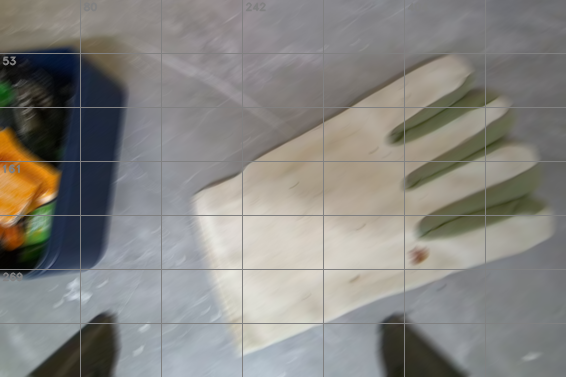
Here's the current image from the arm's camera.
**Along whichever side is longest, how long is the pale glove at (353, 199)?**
25.1 cm

